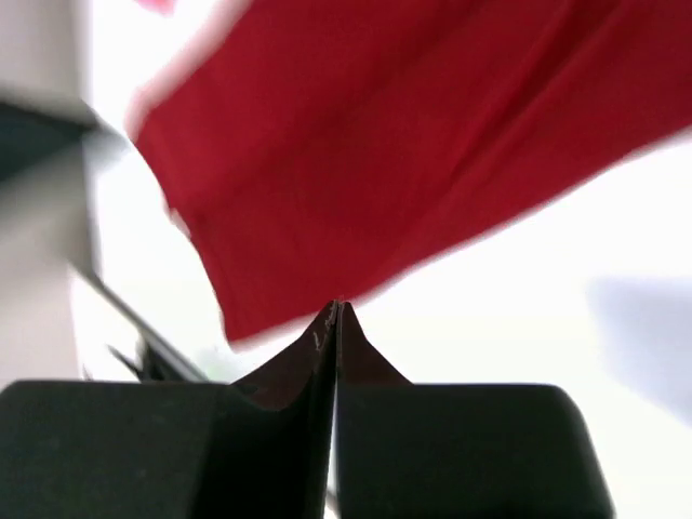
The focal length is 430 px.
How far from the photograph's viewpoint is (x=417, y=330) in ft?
0.914

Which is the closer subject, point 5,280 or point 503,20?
point 503,20

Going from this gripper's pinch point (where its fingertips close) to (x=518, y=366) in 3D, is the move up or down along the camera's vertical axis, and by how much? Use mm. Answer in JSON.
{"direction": "down", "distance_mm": 44}

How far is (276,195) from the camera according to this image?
1.031ft

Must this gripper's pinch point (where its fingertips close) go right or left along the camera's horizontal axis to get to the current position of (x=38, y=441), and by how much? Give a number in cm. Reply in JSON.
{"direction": "left", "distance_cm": 1.8}

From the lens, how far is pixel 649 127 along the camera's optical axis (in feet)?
0.572

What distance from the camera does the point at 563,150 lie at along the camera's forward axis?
0.631 feet

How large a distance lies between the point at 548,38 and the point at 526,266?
10.9 cm

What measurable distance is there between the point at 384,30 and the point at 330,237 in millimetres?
131

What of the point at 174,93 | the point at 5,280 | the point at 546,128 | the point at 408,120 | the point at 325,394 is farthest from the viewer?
the point at 5,280

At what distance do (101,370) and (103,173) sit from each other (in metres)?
0.323

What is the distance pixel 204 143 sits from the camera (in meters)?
0.350

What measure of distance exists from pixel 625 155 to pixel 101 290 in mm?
603

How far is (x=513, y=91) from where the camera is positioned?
0.202 meters

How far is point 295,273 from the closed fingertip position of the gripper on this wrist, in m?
0.179

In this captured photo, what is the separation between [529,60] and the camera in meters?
0.193

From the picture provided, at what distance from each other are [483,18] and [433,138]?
0.061 meters

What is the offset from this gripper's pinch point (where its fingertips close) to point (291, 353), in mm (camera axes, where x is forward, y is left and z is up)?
(-52, 9, -3)

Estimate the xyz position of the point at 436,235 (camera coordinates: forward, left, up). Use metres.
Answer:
(0.246, -0.047, 0.012)

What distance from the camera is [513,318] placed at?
237 millimetres

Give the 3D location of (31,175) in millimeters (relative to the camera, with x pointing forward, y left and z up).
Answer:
(497, 384, 96)

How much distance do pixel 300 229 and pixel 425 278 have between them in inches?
3.94

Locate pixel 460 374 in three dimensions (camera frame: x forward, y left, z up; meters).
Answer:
(0.269, -0.066, -0.075)

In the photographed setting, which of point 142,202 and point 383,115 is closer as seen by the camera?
point 383,115

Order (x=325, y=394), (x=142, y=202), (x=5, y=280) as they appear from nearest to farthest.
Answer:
(x=325, y=394) → (x=142, y=202) → (x=5, y=280)

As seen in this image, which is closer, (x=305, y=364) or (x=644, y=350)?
(x=305, y=364)

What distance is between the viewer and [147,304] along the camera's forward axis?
19.89 inches
